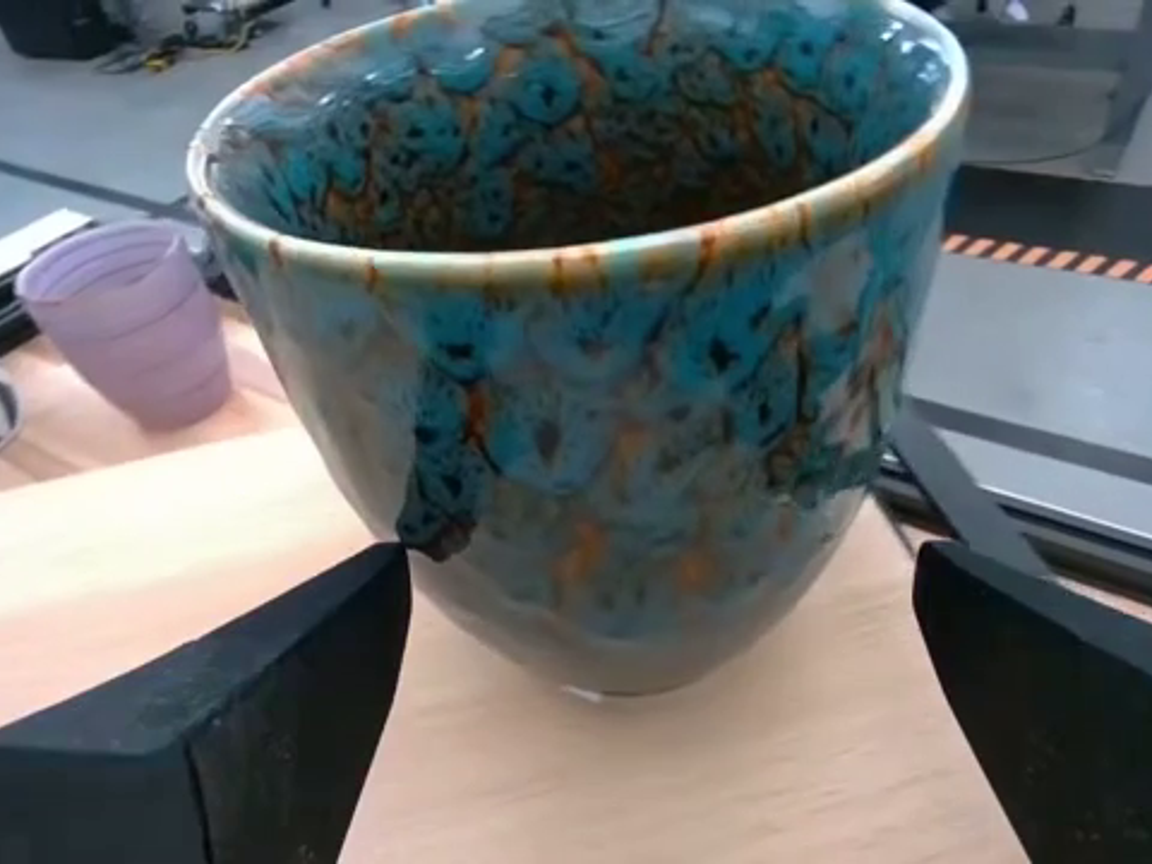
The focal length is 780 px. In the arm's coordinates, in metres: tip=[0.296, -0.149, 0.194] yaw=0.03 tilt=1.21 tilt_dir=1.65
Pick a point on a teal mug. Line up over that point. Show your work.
Teal mug: at (570, 207)
Spot straight below the gripper: (672, 569)
Gap right in the picture: about -0.015 m
Gap up in the picture: about 0.092 m
Picture right, in the arm's axes = (cos(yaw), sin(yaw)) = (cos(0.03), sin(0.03)) = (1.000, 0.030)
Picture up, in the arm's axes = (-sin(yaw), cos(yaw)) = (-0.030, 1.000)
Move = gap right * picture right + gap up * picture up = -0.015 * (1.000, 0.030) + 0.092 * (-0.030, 1.000) = (-0.018, 0.092) m
Goal = tip + move = (0.296, -0.149) + (-0.018, 0.092) = (0.278, -0.057) m
Length of the move = sqrt((-0.018)^2 + 0.092^2) = 0.094 m
Lined up already (within 0.02 m)? 0.094 >= 0.02, so no
